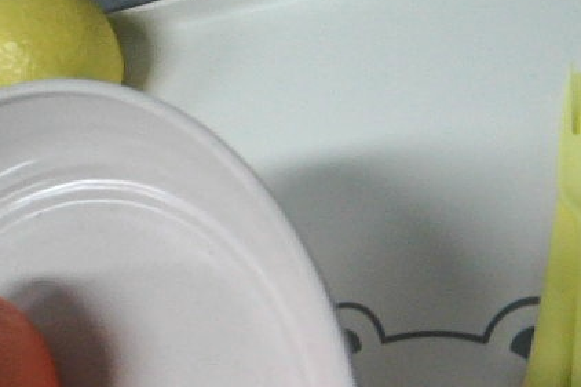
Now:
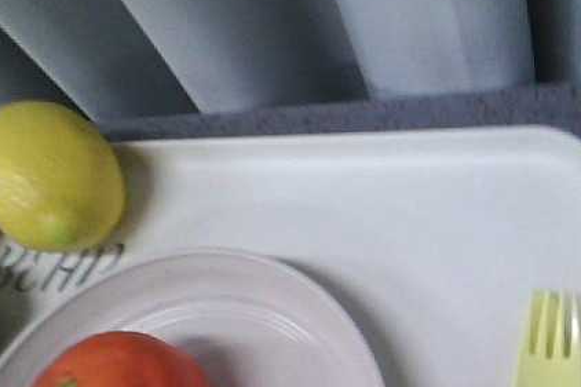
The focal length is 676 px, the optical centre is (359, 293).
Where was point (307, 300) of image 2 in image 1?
[325, 133]
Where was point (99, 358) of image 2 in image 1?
hidden
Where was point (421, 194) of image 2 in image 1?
[437, 3]
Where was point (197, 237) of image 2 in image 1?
[204, 96]
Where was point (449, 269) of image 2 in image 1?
[475, 73]
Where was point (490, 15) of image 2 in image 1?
out of view
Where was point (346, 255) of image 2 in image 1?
[361, 82]
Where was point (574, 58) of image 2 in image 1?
out of view
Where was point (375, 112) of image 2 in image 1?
out of view
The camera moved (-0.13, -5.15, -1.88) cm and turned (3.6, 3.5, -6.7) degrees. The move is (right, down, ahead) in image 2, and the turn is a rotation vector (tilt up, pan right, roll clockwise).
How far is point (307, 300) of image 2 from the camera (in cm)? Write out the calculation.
In image 1: (325, 133)
Lens distortion: small
Without the rotation = (325, 133) rotated by (-3.6, -3.5, 6.7) degrees = (301, 171)
Shift in y = 171 - 300 = -129 px
Pixels from centre = 171 - 293 = -122 px
Depth = (focal length * move down - pixels from centre * move ahead) / shift = (676 * (-5.15) - (-122) * (-1.88)) / (-129) = (-3481.4 - 229.36) / (-129) = -3710.76 / (-129) = 28.8 cm
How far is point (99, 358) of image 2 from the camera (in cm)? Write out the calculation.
In image 1: hidden, so can't triangulate
Estimated depth: about 24.2 cm
